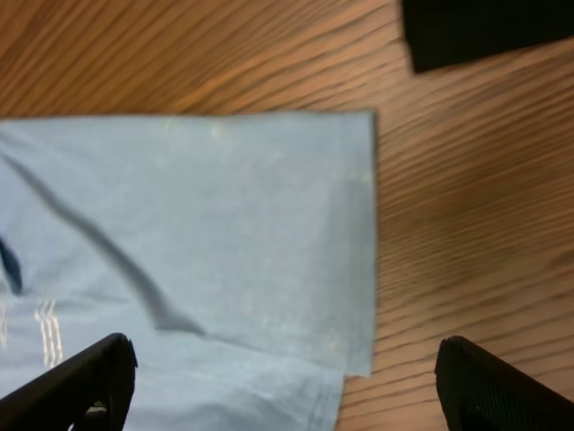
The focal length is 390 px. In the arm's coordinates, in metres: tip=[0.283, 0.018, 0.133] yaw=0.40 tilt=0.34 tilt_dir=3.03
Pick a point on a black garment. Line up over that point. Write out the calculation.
Black garment: at (459, 30)
Where the gripper would land: (359, 212)
Offset right in the image ≈ 0.045 m
Offset up in the image ≈ 0.095 m
Image right, in the arm's axes = (cos(yaw), sin(yaw)) = (cos(0.40), sin(0.40)) = (0.921, 0.389)
Image up, in the arm's axes = (-sin(yaw), cos(yaw)) = (-0.389, 0.921)
Move = offset right × image right + offset up × image up = 0.045 × (0.921, 0.389) + 0.095 × (-0.389, 0.921) = (0.004, 0.105) m
Goal = tip + move = (0.283, 0.018) + (0.004, 0.105) = (0.287, 0.123) m
Distance to move = √(0.004² + 0.105²) = 0.105 m
Lined up to begin with (within 0.02 m)? 0.105 ≥ 0.02, so no
